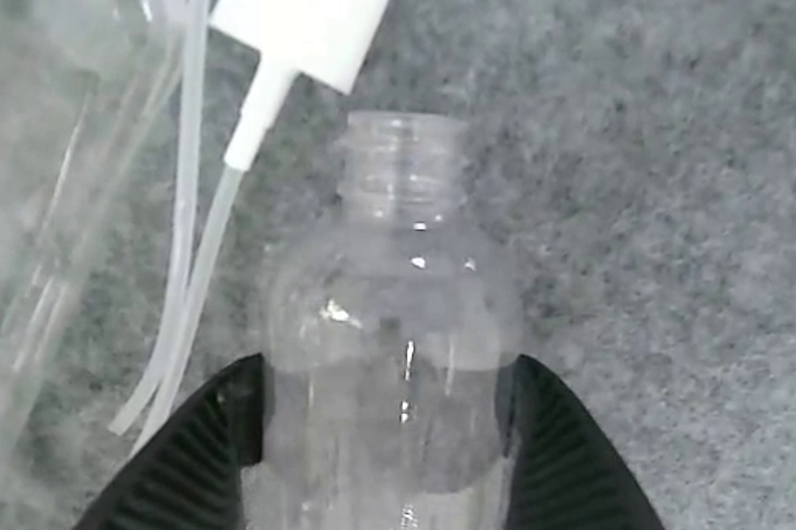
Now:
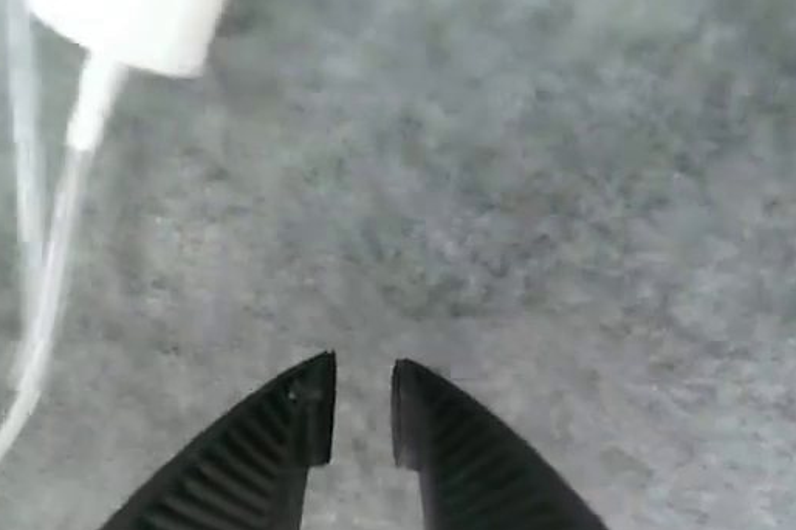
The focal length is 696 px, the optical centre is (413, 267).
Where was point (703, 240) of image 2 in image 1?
[749, 225]
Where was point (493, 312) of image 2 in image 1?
[578, 308]
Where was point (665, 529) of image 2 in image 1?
[734, 510]
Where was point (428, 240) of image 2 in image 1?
[521, 244]
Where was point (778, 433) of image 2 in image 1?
out of view
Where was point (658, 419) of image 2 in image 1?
[723, 397]
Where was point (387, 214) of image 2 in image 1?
[487, 222]
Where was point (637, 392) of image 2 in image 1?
[703, 373]
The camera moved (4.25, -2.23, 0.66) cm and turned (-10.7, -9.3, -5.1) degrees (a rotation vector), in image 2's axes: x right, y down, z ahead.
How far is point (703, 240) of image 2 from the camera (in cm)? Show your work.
Same point in image 1: (749, 225)
Lens distortion: small
Corrected for the turn = (749, 225) rotated by (10.7, 9.3, 5.1) degrees = (923, 120)
Parallax in x = 923 − 703 = 220 px
Pixels from centre = 923 − 413 = 510 px
Depth = (focal length × move right − pixels from centre × move ahead) ÷ parallax = (696 × 4.25 − 510 × 0.66) ÷ 220 = (2958 − 336.6) ÷ 220 = 2621.4 ÷ 220 = 11.9 cm
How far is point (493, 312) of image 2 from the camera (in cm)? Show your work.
Same point in image 1: (578, 308)
Lens distortion: small
Corrected for the turn = (578, 308) rotated by (10.7, 9.3, 5.1) degrees = (706, 197)
Parallax in x = 706 − 493 = 213 px
Pixels from centre = 706 − 413 = 293 px
Depth = (focal length × move right − pixels from centre × move ahead) ÷ parallax = (696 × 4.25 − 293 × 0.66) ÷ 213 = (2958 − 193.38) ÷ 213 = 2764.62 ÷ 213 = 13.0 cm
